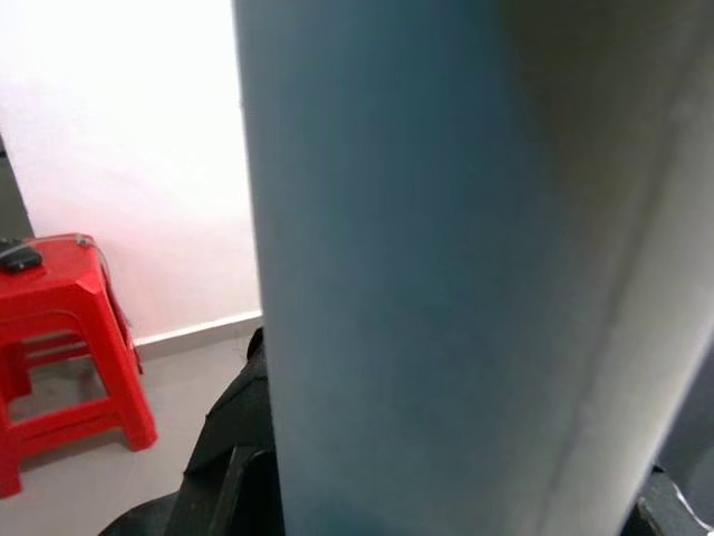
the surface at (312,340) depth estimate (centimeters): 5
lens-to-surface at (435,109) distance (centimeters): 4
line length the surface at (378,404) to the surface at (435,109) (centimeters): 3
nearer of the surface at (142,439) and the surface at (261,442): surface at (261,442)
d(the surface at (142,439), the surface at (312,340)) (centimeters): 115
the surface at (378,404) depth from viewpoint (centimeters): 5
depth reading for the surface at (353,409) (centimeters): 5
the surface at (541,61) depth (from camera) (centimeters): 4
